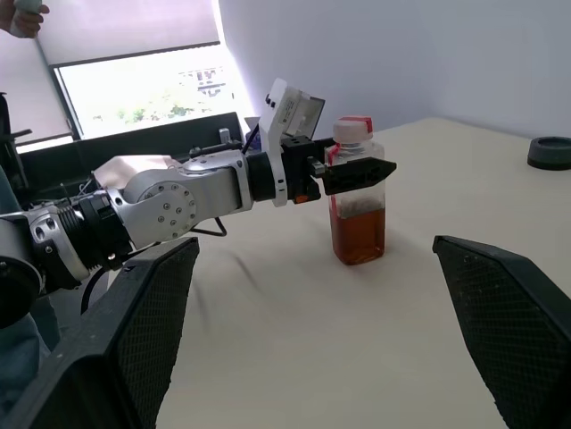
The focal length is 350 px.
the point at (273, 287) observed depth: 37.5 cm
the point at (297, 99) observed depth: 31.7 cm
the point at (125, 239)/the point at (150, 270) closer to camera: the point at (150, 270)
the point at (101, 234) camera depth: 28.8 cm
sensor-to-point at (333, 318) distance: 32.6 cm
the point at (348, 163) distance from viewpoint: 32.9 cm
